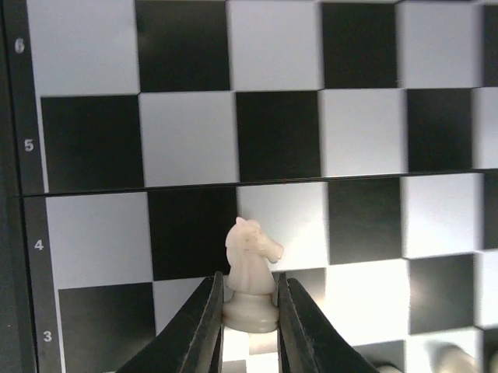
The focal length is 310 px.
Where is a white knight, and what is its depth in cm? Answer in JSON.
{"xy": [250, 268], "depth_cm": 8.7}
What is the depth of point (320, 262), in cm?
11.2
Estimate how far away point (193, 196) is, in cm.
10.6
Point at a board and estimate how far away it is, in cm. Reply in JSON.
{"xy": [280, 132], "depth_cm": 10.8}
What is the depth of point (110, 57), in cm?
10.0
